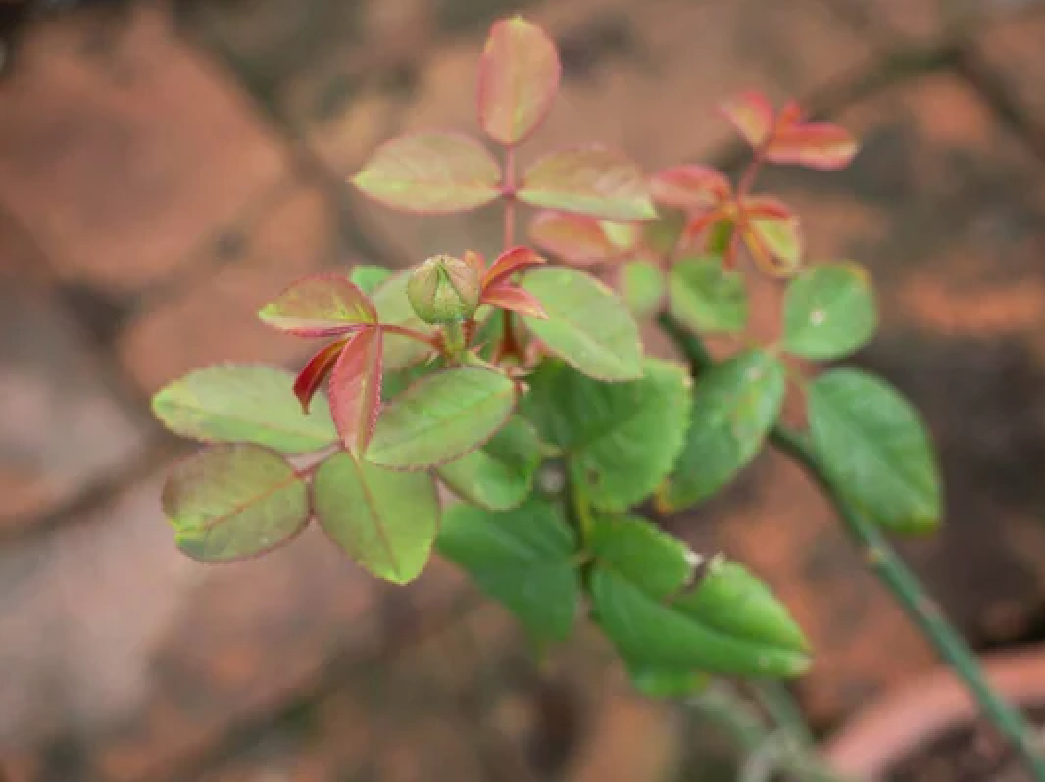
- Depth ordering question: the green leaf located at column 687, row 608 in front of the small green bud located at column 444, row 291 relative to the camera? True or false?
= false
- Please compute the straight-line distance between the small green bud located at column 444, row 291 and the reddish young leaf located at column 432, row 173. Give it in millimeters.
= 54
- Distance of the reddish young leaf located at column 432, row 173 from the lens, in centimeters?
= 36.5
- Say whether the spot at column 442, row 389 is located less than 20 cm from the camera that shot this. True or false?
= false
